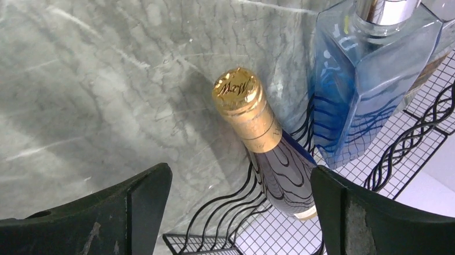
Taken left-right from the claw, the wine rack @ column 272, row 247 is located 4.5 centimeters right.
To grasp the wine bottle @ column 284, row 164, the jaws have to slide right.
The range from the camera to the wine bottle @ column 284, row 164 is 21.6 centimeters.
The camera depth at the wine rack is 45.6 centimeters.
